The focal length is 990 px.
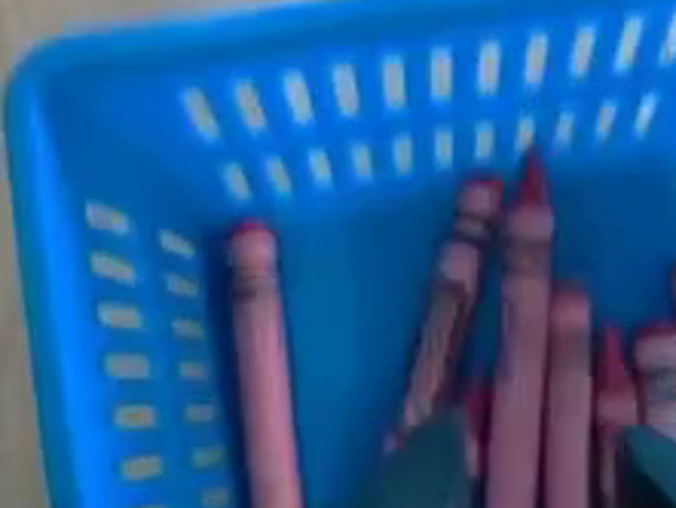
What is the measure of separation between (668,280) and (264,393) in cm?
7.4

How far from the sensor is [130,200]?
5.93 inches

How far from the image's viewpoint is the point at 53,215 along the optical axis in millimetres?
131

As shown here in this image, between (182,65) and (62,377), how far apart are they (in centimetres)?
4.3

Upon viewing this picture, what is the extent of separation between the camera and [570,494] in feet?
0.54

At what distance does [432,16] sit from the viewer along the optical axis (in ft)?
0.44

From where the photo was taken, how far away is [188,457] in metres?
0.16

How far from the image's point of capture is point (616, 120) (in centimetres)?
16.5

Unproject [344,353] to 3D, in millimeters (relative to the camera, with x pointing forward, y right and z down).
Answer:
(178, 2, 18)

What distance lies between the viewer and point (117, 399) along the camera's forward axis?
0.446 feet

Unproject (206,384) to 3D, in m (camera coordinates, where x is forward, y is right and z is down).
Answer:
(0.168, -0.021, 0.022)

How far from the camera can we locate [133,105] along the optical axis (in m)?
0.14

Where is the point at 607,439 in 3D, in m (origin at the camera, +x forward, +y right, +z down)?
(0.165, 0.046, 0.032)

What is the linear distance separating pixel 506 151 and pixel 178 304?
0.199 feet

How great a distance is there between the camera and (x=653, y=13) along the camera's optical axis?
0.14 meters

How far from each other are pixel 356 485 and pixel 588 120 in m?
0.07

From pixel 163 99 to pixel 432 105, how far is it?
40 mm
